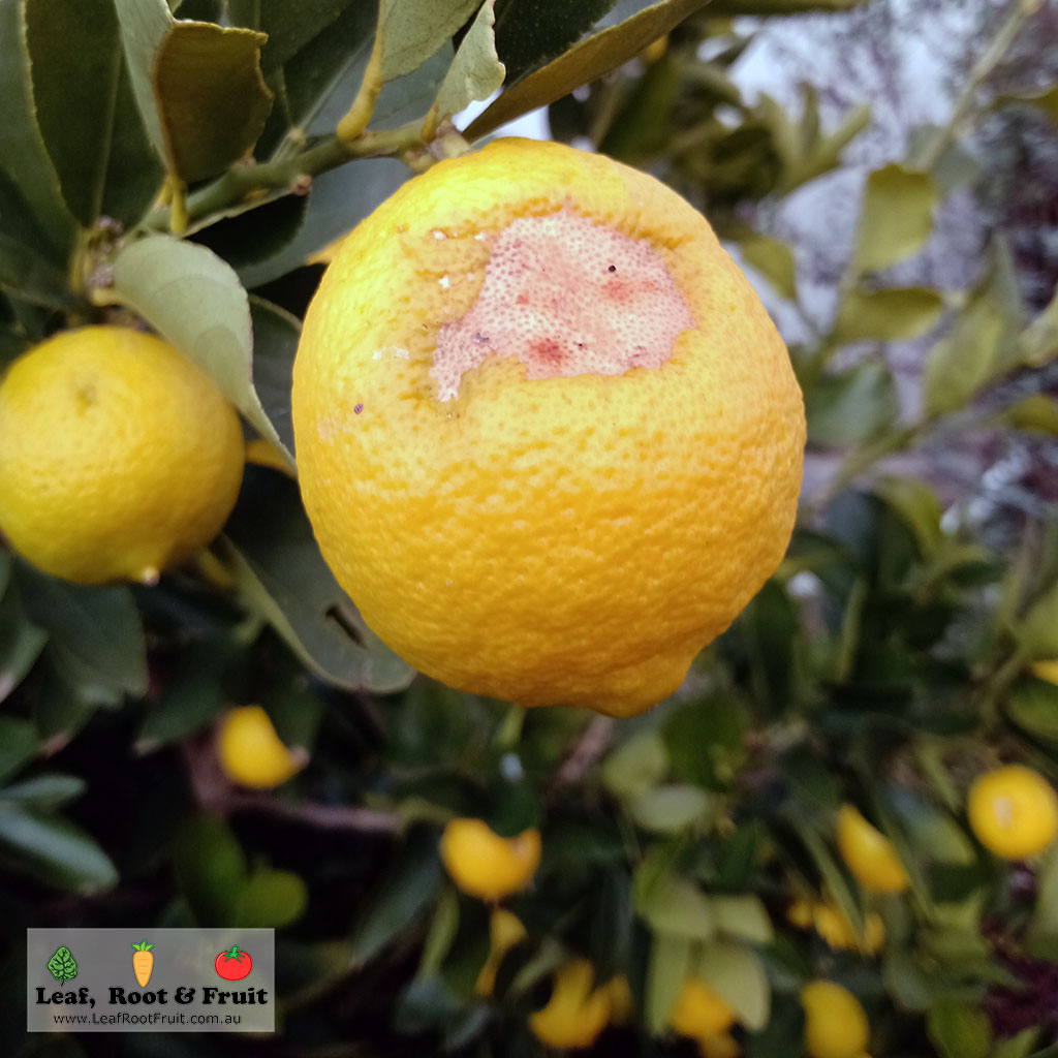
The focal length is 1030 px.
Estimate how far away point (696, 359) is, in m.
0.154
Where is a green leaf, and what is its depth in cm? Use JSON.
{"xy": [195, 315], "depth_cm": 16.1}
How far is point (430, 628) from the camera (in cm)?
16.0
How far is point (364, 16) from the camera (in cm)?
20.6
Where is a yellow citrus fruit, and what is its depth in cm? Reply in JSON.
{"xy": [547, 428], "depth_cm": 14.7}
